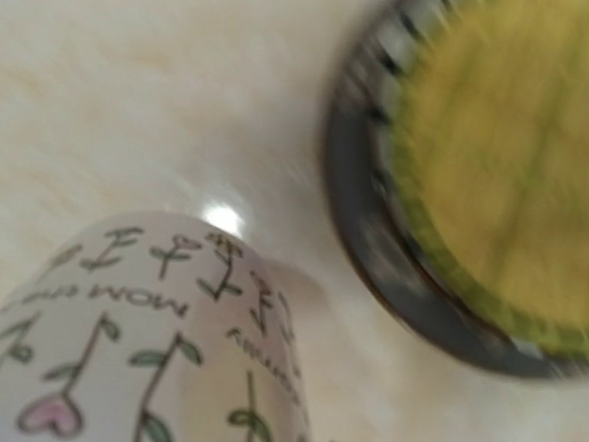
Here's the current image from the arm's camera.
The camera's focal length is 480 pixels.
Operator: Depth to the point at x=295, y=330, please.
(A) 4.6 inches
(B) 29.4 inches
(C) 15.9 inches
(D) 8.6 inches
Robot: (D)
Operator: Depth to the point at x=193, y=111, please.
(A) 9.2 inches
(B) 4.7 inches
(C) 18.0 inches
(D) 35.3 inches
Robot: (A)
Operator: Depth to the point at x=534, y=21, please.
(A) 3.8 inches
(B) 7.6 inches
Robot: (B)
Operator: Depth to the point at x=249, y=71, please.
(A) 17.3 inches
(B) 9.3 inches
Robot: (B)
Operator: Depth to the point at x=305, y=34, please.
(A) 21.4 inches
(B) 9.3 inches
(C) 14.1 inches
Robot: (B)
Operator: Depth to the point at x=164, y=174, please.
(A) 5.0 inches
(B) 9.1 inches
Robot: (B)
